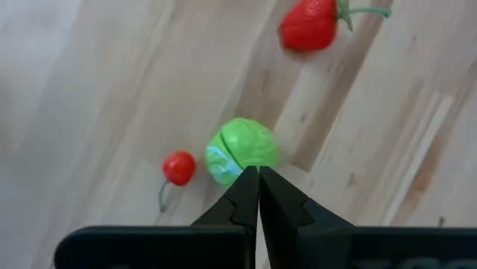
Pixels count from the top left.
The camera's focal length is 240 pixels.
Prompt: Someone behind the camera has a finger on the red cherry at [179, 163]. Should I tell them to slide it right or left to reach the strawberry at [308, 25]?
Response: Right

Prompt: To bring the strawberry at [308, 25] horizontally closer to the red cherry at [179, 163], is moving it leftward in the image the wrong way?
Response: No

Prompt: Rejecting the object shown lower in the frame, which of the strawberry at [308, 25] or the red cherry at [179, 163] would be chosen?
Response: The strawberry

